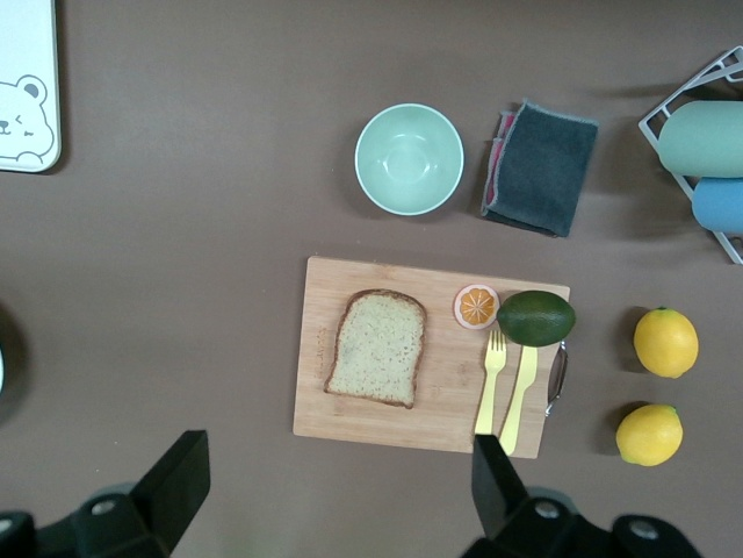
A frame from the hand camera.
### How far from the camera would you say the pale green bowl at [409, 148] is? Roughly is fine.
526 mm

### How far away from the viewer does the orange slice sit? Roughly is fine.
556 mm

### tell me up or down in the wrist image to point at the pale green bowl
Up

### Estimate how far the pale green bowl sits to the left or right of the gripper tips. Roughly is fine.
Right: 55 mm

